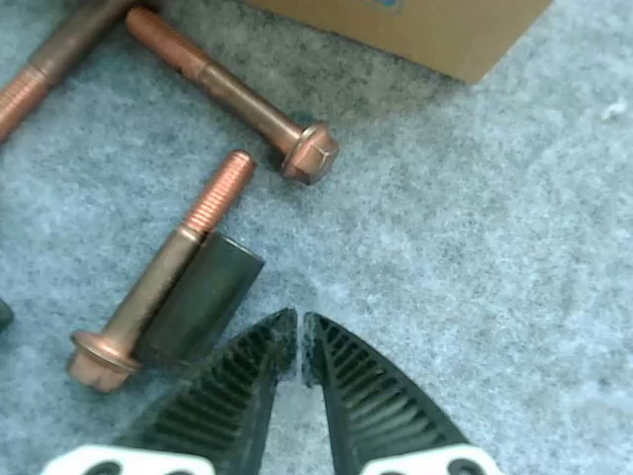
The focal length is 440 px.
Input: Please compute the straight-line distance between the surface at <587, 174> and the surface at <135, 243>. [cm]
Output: 14.2 cm.
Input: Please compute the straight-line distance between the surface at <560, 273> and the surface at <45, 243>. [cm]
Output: 15.4 cm.
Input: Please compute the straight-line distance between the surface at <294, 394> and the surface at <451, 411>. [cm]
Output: 4.7 cm.
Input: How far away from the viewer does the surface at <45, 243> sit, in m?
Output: 0.126 m.
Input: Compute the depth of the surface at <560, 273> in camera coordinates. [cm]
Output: 14.1 cm.
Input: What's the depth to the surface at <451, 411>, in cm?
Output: 13.3 cm.
